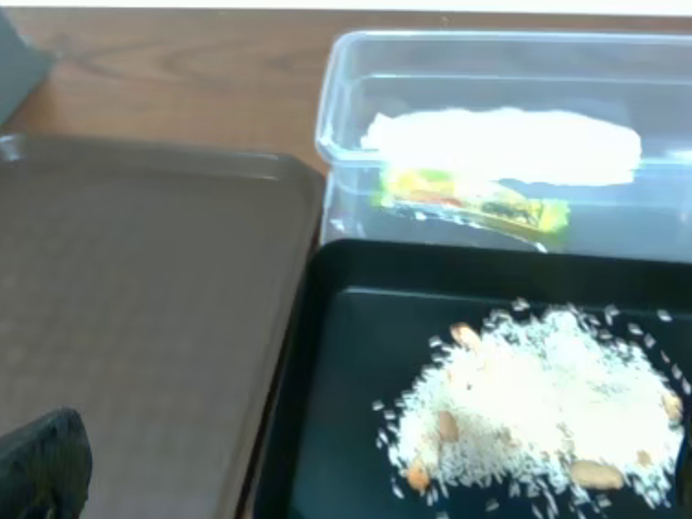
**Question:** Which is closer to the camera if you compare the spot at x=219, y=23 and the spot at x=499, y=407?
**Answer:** spot at x=499, y=407

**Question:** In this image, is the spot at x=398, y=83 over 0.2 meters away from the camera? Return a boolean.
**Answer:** True

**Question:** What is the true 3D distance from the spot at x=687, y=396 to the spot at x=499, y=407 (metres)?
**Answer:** 0.111

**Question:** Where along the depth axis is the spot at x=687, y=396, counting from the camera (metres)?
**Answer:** 0.337

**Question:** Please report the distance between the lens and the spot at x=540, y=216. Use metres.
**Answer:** 0.377

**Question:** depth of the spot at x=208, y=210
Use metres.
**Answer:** 0.452

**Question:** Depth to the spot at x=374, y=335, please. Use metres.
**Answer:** 0.376

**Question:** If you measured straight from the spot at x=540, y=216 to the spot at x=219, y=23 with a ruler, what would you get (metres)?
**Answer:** 0.420

